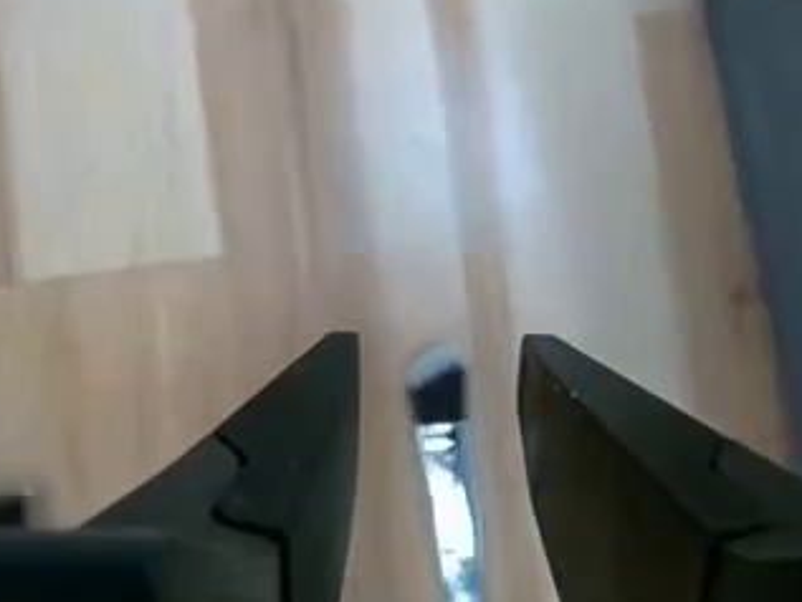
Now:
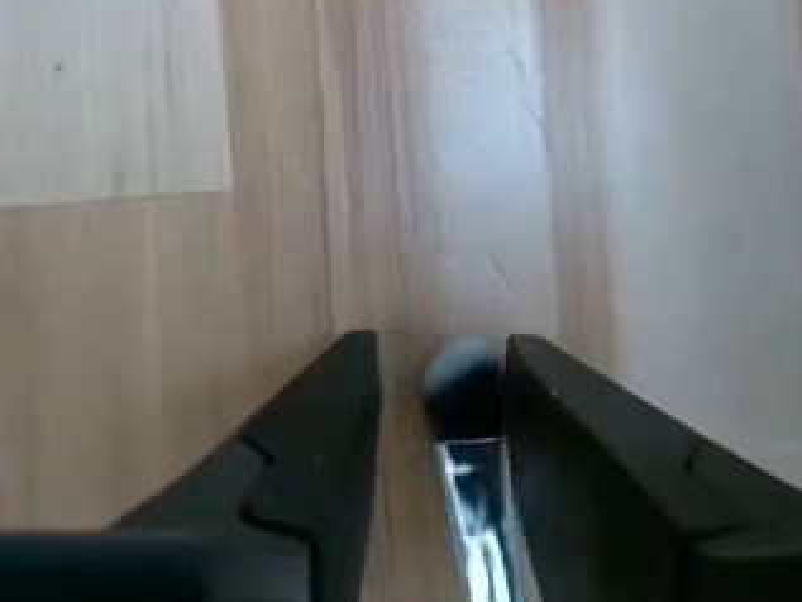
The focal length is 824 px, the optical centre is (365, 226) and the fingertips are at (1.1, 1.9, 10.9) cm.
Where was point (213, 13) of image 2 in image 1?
[201, 123]
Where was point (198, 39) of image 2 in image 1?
[190, 143]
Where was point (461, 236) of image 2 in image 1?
[395, 281]
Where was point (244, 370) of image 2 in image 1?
[232, 390]
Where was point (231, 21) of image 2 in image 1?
[215, 129]
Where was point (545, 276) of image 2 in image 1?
[461, 312]
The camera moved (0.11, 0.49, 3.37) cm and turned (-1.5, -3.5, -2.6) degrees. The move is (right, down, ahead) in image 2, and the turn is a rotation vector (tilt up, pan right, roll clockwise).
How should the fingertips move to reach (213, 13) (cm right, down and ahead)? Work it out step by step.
In image 1: (201, 123)
Lens distortion: small
Without the rotation = (201, 123) rotated by (1.5, 3.5, 2.6) degrees = (258, 96)
Disparity in y = 96 − 13 = 83 px
Pixels from centre = 96 − 226 = -130 px
Depth = (focal length × move down − pixels from centre × move ahead) ÷ disparity = (824 × 0.49 − (-130) × 3.37) ÷ 83 = (403.76 − (-438.1)) ÷ 83 = 841.86 ÷ 83 = 10.1 cm
Right of the camera = (x − centre x) × depth ÷ focal length = (213 − 365) × 10.1 ÷ 824 = -1.9 cm
Down from the camera = (y − centre y) × depth ÷ focal length = (13 − 226) × 10.1 ÷ 824 = -2.6 cm
Offset = (right, down, depth) − fingertips = (-1.9, -2.6, 10.1) − (1.1, 1.9, 10.9) = (-3.0, -4.5, -0.8) cm
Between the fingers? no
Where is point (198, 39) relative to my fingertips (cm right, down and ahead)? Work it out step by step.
In image 1: (190, 143)
Lens distortion: small
Without the rotation = (190, 143) rotated by (1.5, 3.5, 2.6) degrees = (246, 116)
Disparity in y = 116 − 39 = 77 px
Pixels from centre = 116 − 226 = -110 px
Depth = (focal length × move down − pixels from centre × move ahead) ÷ disparity = (824 × 0.49 − (-110) × 3.37) ÷ 77 = (403.76 − (-370.7)) ÷ 77 = 774.46 ÷ 77 = 10.1 cm
Right of the camera = (x − centre x) × depth ÷ focal length = (198 − 365) × 10.1 ÷ 824 = -2.0 cm
Down from the camera = (y − centre y) × depth ÷ focal length = (39 − 226) × 10.1 ÷ 824 = -2.3 cm
Offset = (right, down, depth) − fingertips = (-2.0, -2.3, 10.1) − (1.1, 1.9, 10.9) = (-3.1, -4.2, -0.8) cm
Between the fingers? no
